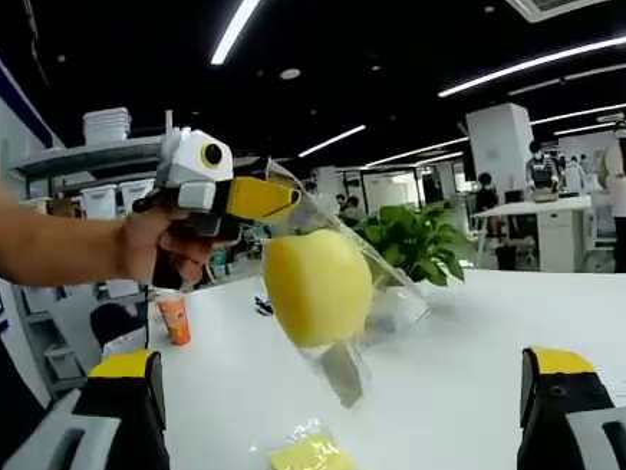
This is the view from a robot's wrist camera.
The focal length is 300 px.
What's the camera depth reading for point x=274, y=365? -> 670 millimeters.
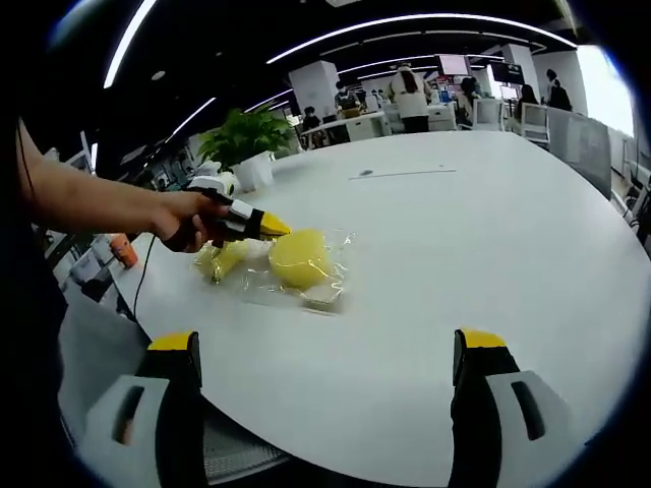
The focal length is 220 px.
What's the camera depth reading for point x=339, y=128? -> 3297 millimeters.
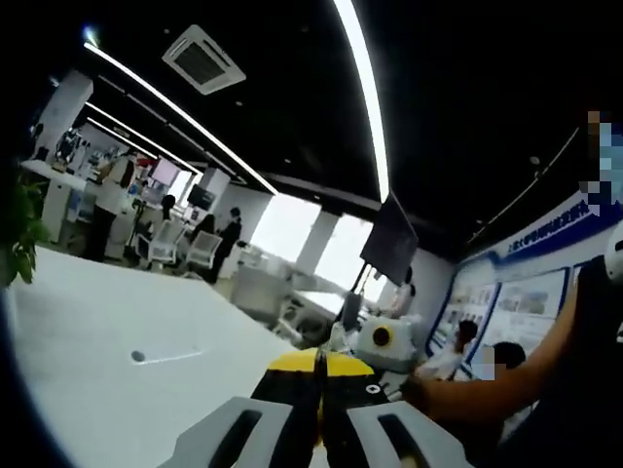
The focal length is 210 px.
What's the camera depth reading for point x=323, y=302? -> 2504 millimeters.
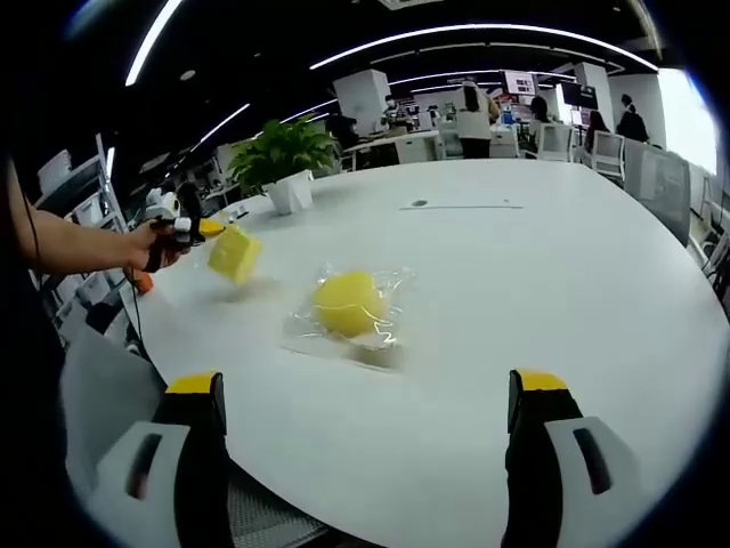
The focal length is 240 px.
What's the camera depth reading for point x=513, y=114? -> 2219 millimeters.
